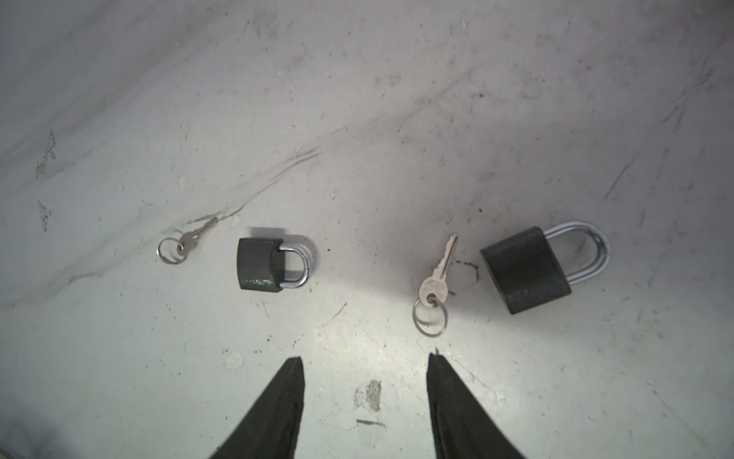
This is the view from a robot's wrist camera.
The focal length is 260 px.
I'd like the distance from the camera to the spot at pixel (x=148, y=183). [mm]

approximately 205 mm

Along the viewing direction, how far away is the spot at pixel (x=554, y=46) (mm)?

approximately 126 mm

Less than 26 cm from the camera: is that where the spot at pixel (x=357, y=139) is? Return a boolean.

true

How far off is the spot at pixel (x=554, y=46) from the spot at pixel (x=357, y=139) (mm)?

approximately 107 mm

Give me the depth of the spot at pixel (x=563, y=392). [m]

approximately 0.13 m

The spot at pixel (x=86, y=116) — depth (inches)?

approximately 9 in

